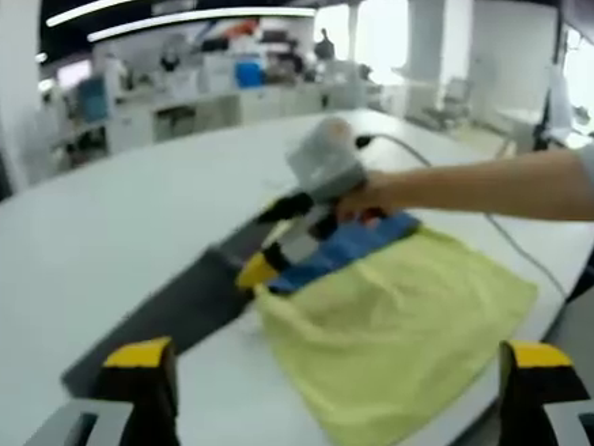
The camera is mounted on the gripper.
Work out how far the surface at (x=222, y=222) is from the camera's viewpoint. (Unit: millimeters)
roughly 537 millimeters
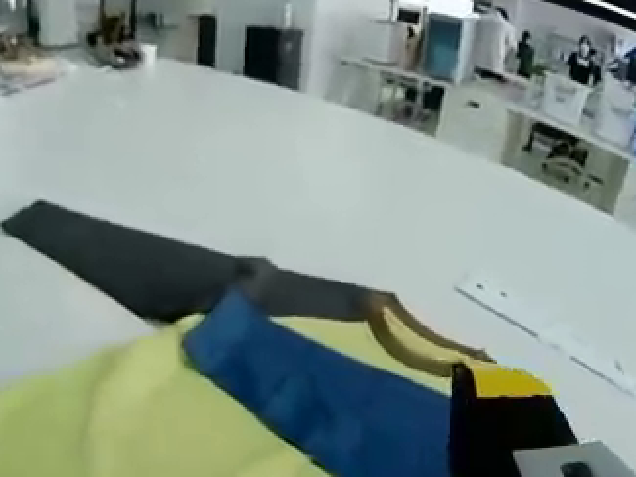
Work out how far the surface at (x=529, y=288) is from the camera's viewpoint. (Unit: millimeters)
roughly 522 millimeters
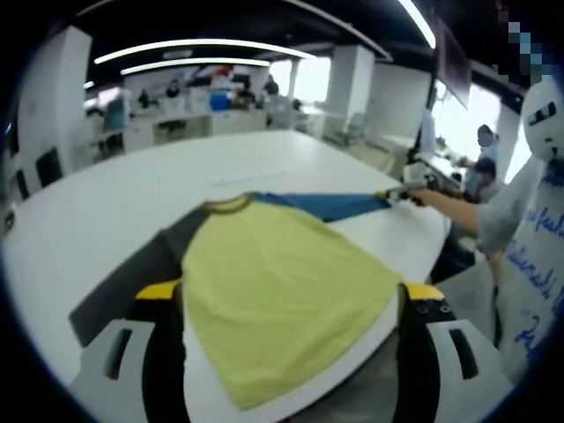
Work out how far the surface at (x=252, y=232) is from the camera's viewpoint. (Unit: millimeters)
roughly 399 millimeters
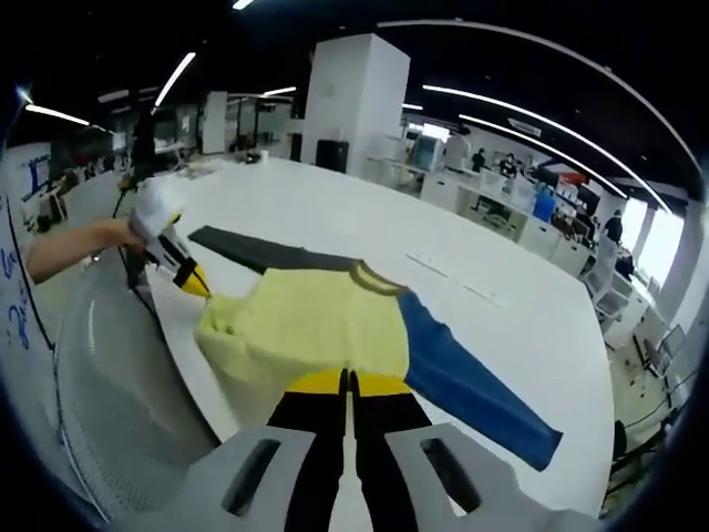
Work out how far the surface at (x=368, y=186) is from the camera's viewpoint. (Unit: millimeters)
roughly 1206 millimeters
